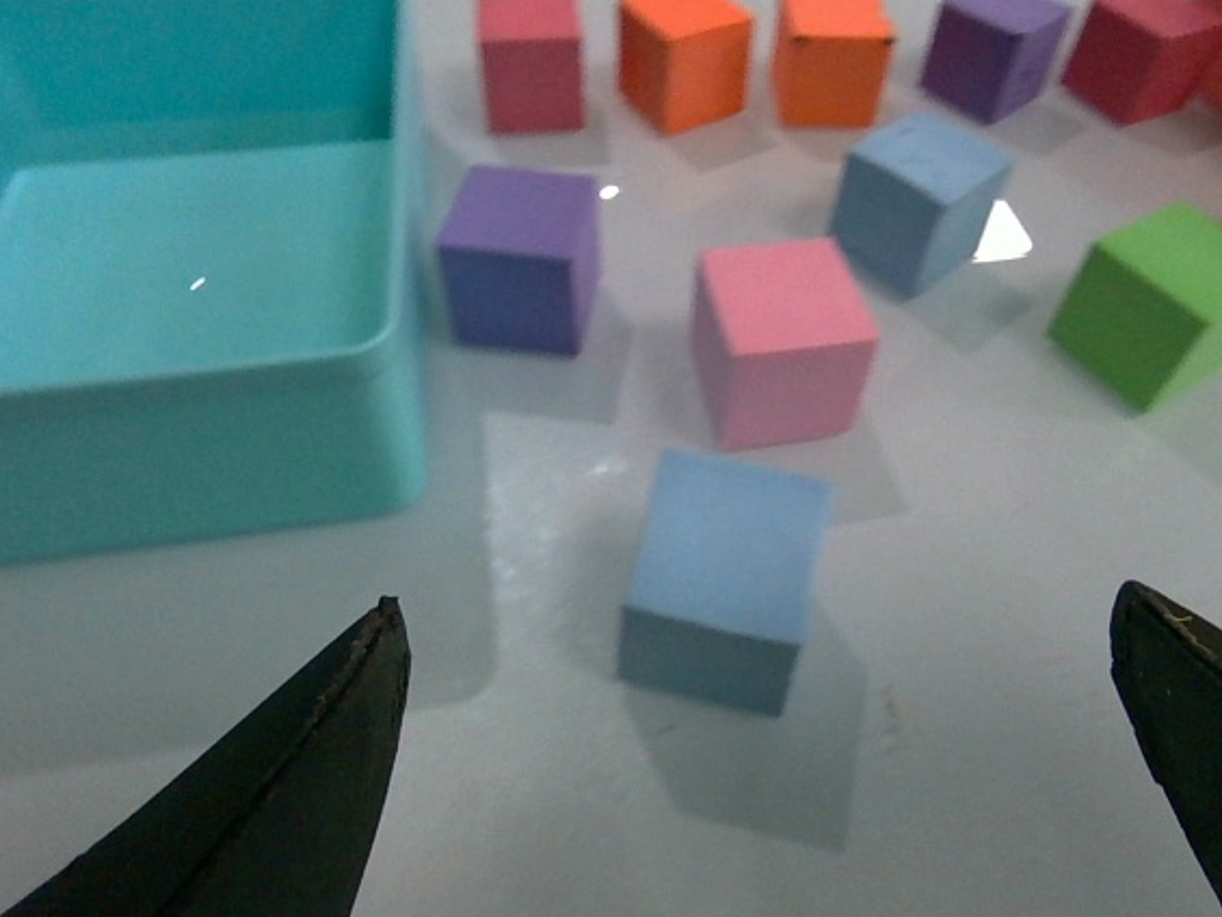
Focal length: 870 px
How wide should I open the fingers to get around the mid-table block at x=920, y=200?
About 79mm, judging by the image.

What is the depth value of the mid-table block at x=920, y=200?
395mm.

